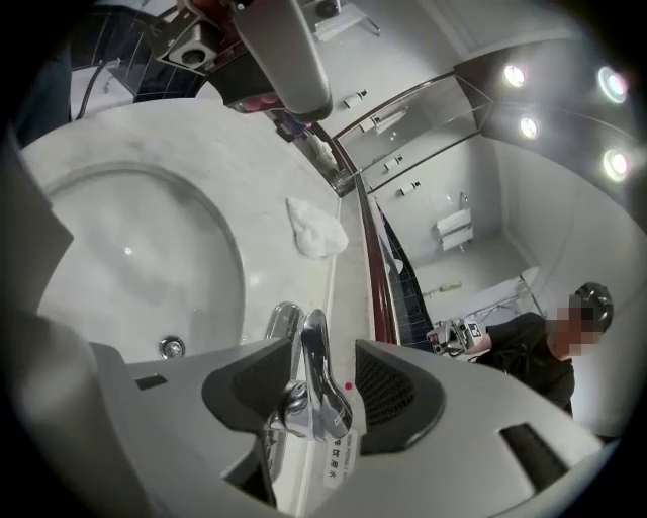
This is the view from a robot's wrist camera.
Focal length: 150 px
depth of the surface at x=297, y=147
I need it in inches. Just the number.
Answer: 22.9
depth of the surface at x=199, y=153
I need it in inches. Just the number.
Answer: 7.7
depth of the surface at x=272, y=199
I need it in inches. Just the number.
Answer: 12.3
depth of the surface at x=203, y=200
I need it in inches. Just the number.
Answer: 7.3
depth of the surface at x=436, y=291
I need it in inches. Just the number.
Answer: 54.8
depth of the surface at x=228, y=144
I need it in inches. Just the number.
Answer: 10.3
